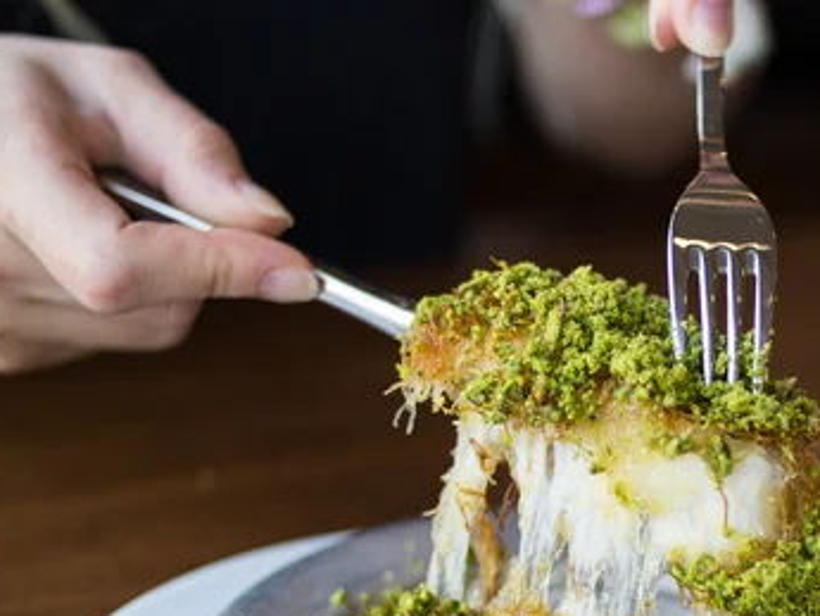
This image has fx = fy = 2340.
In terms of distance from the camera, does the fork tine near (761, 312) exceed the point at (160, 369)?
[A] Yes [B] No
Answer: [B]
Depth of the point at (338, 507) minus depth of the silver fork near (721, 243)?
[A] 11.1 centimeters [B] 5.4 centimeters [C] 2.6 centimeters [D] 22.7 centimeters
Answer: [A]
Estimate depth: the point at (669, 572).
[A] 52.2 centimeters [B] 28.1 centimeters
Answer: [A]
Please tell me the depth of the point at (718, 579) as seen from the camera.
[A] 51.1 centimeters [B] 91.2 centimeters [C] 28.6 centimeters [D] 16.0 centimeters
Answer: [A]
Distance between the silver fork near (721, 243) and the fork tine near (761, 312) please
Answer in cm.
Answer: 2.3 centimeters
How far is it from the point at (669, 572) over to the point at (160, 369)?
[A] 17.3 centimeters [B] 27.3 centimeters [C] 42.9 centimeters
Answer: [B]
